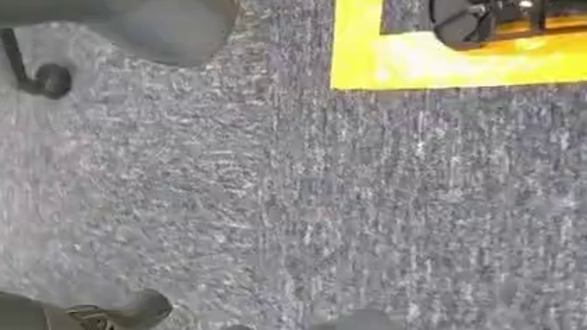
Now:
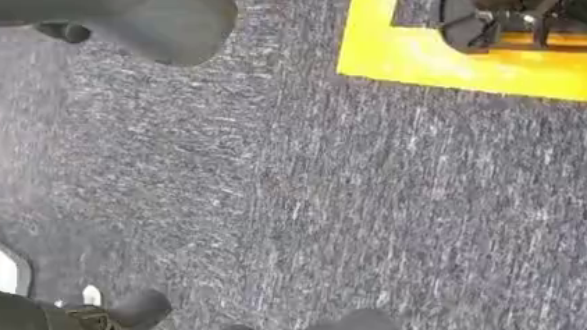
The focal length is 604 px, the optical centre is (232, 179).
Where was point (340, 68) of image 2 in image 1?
[333, 84]
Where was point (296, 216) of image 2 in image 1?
[310, 240]
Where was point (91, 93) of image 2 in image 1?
[77, 146]
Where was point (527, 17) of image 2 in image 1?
[524, 2]
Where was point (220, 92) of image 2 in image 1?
[213, 126]
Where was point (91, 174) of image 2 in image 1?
[86, 228]
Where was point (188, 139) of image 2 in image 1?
[184, 178]
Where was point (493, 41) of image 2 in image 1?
[488, 33]
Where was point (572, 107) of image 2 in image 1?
[581, 88]
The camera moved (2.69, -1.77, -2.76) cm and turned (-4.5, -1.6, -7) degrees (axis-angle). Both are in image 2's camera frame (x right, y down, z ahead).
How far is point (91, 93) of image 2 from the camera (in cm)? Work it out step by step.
In image 1: (77, 146)
Lens distortion: small
Corrected for the turn = (77, 146) rotated by (4.5, 1.6, 7) degrees = (102, 81)
Shift in y = 81 − 93 = -12 px
Pixels from centre = 81 − 179 = -98 px
Depth = (focal length × move down − pixels from centre × move ahead) / shift = (604 × (-1.77) − (-98) × (-2.76)) / (-12) = (-1069.08 − 270.48) / (-12) = -1339.56 / (-12) = 111.6 cm
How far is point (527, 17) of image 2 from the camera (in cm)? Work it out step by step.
In image 1: (524, 2)
Lens distortion: small
Corrected for the turn = (524, 2) rotated by (4.5, 1.6, 7) degrees = (576, -14)
Shift in x = 576 − 527 = 49 px
Pixels from centre = 576 − 232 = 344 px
Depth = (focal length × move right − pixels from centre × move ahead) / shift = (604 × 2.69 − 344 × (-2.76)) / 49 = (1624.76 − (-949.44)) / 49 = 2574.2 / 49 = 52.5 cm
